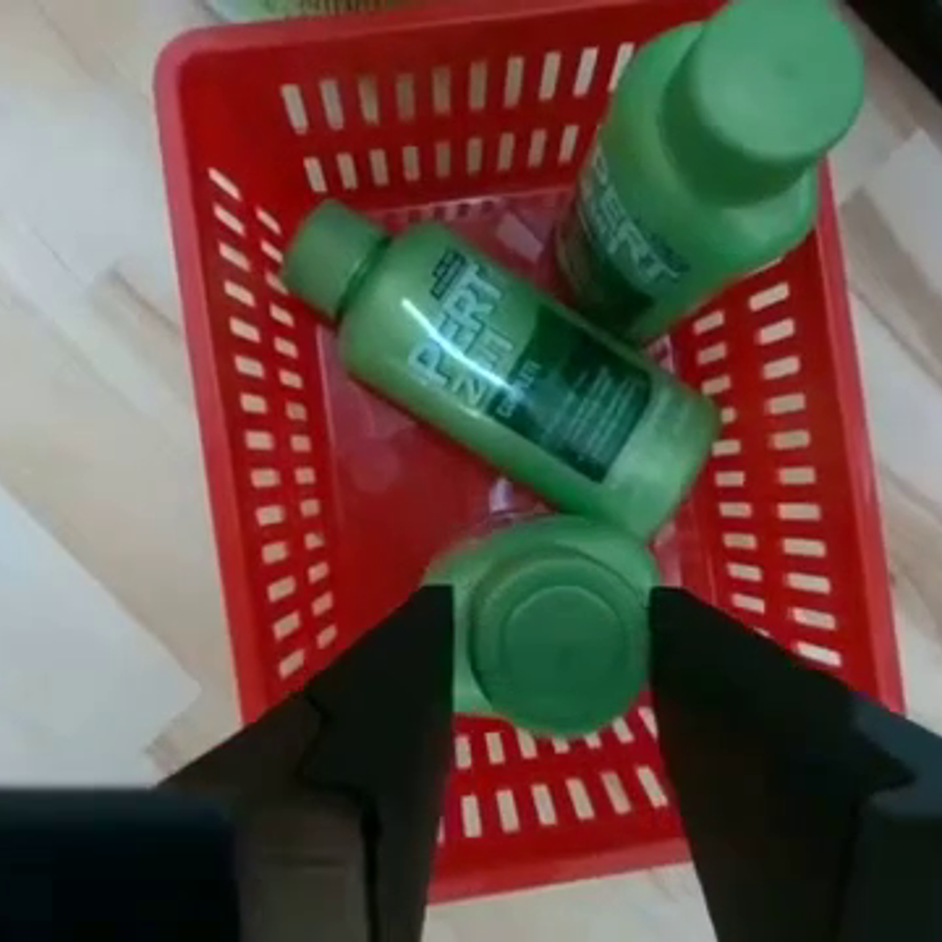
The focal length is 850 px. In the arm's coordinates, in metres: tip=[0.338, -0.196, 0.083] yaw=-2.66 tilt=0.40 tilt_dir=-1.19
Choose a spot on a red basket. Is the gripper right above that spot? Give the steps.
Red basket: pixel (223, 393)
Going straight down, the gripper lands at: (554, 619)
Offset right in the picture ≈ -0.051 m
Offset up in the picture ≈ 0.034 m
Picture right, in the arm's axes = (cos(yaw), sin(yaw)) = (cos(-2.66), sin(-2.66)) = (-0.886, -0.463)
Picture up, in the arm's axes = (-sin(yaw), cos(yaw)) = (0.463, -0.886)
Move = offset right * picture right + offset up * picture up = -0.051 * (-0.886, -0.463) + 0.034 * (0.463, -0.886) = (0.061, -0.007) m
Target = tip + move = (0.338, -0.196) + (0.061, -0.007) = (0.399, -0.203) m
Distance to move = sqrt(0.061^2 + (-0.007)^2) = 0.061 m
Lined up (within 0.02 m)? 0.061 >= 0.02, so no
